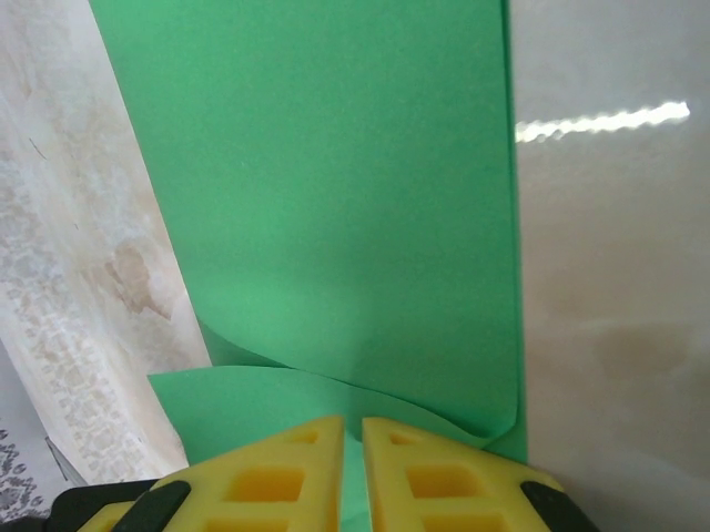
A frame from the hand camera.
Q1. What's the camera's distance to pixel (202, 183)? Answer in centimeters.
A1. Roughly 9.8cm.

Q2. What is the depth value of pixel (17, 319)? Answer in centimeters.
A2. About 37.4cm from the camera.

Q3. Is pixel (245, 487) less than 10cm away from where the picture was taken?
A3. Yes.

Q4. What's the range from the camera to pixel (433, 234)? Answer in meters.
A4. Maybe 0.063m.

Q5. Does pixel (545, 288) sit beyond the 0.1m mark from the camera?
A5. No.

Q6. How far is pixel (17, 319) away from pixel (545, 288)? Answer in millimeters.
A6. 451mm

